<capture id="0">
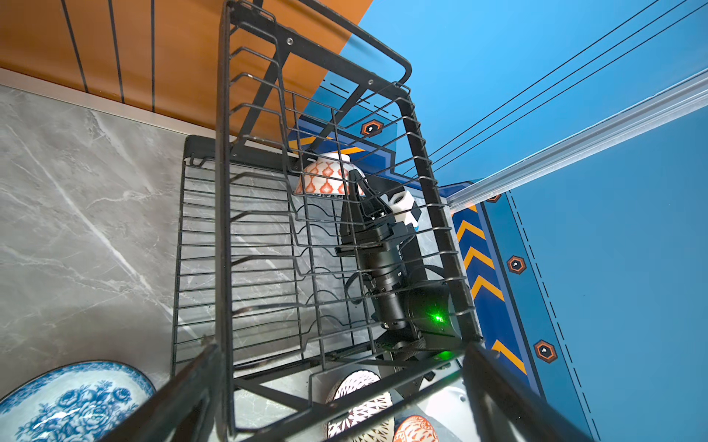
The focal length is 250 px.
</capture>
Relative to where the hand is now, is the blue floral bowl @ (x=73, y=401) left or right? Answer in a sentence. The answer is left.
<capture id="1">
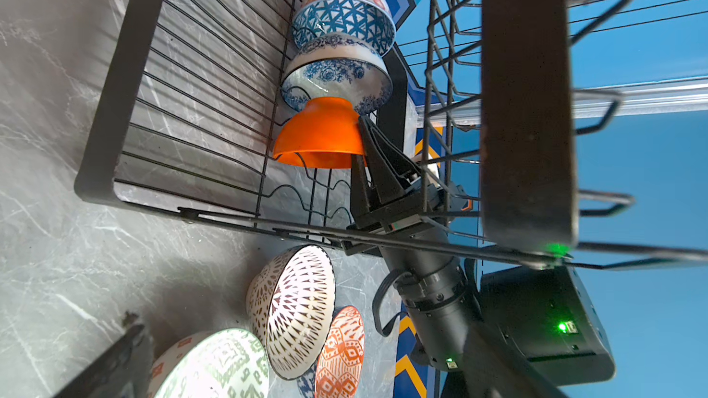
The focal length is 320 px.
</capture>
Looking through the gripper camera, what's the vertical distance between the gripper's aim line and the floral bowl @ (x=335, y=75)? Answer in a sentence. You need 0.7 cm up.
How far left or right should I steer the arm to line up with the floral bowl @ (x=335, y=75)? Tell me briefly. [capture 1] Best guess: 3.0 cm to the right.
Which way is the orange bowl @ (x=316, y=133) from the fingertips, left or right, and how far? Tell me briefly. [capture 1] 0.8 cm to the right.
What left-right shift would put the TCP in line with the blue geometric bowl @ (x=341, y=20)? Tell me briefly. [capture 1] Close to 3.6 cm to the right.
